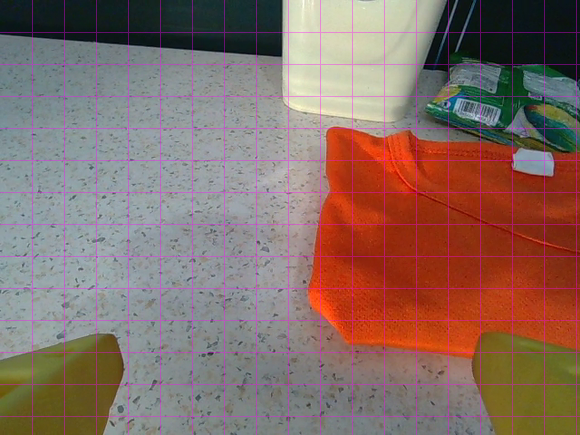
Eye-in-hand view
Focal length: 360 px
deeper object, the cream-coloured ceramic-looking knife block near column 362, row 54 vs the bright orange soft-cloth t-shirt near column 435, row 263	The cream-coloured ceramic-looking knife block
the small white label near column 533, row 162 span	3 centimeters
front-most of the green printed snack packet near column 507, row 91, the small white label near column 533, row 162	The small white label
